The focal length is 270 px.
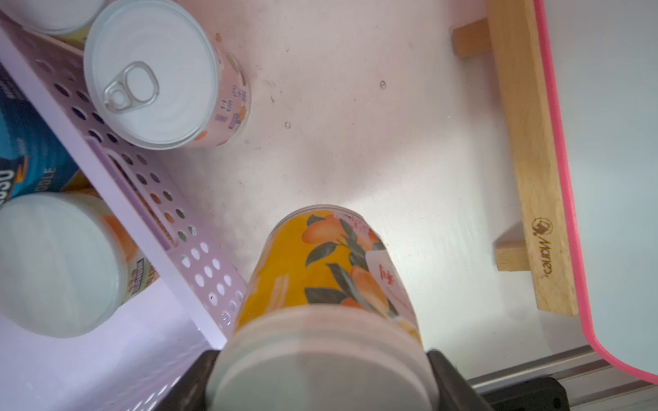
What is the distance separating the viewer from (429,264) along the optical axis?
232 millimetres

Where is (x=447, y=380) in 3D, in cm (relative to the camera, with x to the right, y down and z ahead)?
(3.0, 4.2, 6.9)

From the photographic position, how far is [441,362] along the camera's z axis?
0.074 m

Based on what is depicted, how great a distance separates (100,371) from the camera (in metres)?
0.256

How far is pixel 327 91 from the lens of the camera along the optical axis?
8.33 inches

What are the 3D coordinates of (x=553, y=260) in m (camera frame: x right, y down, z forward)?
(0.138, 0.032, 0.169)

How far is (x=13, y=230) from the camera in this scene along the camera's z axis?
143 millimetres

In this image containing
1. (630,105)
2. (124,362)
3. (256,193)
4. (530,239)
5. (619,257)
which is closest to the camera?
(630,105)

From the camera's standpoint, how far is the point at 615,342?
165 millimetres

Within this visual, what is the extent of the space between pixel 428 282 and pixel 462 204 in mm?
67

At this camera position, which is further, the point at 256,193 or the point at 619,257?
the point at 256,193

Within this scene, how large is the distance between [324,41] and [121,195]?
0.538 ft

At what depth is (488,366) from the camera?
249mm

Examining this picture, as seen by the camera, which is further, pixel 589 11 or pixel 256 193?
pixel 256 193

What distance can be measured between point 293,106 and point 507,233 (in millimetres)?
198

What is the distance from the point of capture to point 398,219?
0.743 feet

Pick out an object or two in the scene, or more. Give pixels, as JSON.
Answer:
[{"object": "yellow can", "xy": [321, 272]}, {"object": "lilac basket", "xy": [147, 196]}]

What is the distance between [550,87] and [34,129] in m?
0.271
